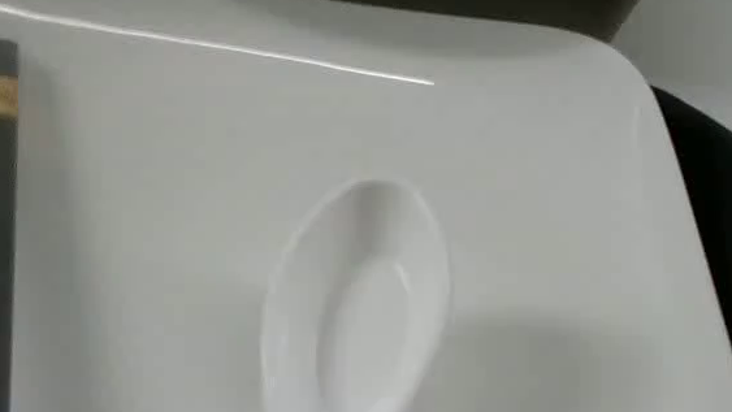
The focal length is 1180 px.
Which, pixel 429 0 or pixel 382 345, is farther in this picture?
pixel 429 0

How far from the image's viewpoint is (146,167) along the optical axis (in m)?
0.326

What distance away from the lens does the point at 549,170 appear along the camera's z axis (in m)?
0.358

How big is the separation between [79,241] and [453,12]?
0.175 meters

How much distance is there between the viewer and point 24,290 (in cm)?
28.4

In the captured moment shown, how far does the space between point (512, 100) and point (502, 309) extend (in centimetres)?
8.9

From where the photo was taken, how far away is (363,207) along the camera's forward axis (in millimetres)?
331

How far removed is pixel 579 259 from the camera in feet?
1.089

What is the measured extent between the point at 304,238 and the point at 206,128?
50 mm

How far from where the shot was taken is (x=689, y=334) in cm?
30.8

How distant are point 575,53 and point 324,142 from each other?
92 mm

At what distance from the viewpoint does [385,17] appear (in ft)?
1.267

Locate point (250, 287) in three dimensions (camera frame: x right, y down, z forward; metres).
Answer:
(-0.029, 0.021, 0.299)

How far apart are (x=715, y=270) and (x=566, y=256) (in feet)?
0.143

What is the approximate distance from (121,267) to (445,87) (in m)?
0.128

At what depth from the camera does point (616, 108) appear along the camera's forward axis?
373 millimetres

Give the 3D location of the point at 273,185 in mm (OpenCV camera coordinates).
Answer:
(-26, -6, 331)

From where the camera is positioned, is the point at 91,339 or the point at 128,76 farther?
the point at 128,76

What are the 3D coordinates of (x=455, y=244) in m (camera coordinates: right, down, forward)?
(0.025, 0.011, 0.326)

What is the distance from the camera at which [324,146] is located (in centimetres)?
34.8
